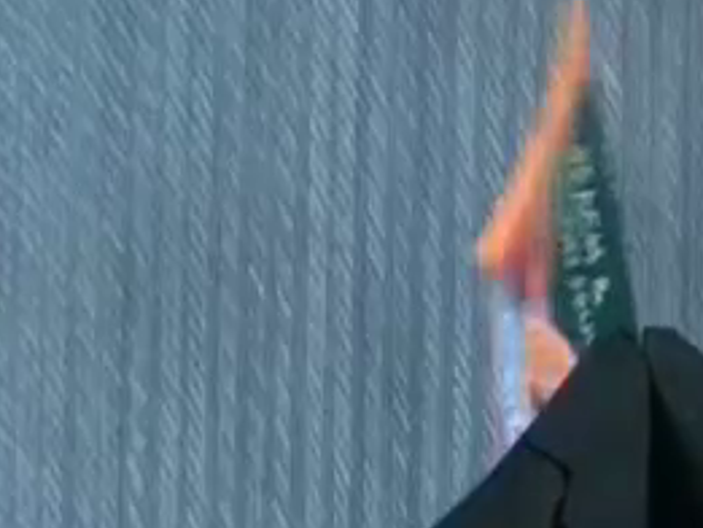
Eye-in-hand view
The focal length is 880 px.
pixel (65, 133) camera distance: 237 mm.
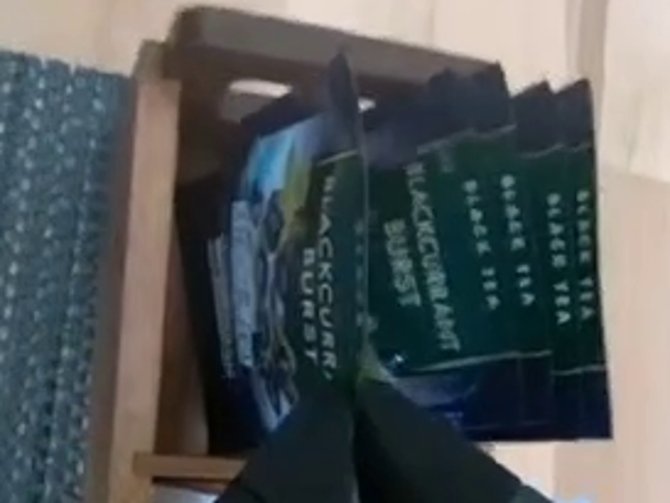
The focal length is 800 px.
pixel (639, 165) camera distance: 265 mm.
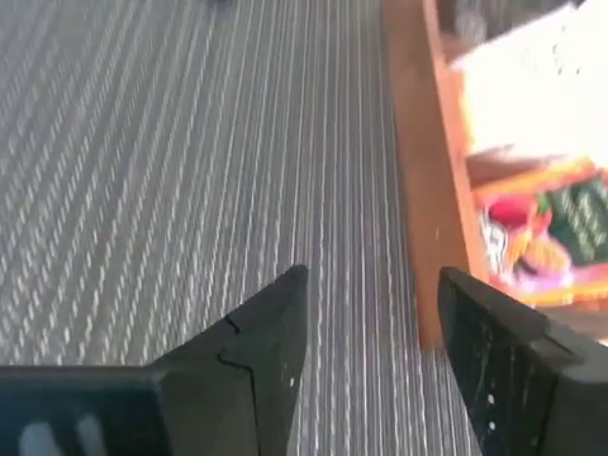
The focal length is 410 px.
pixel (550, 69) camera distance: 183 mm.
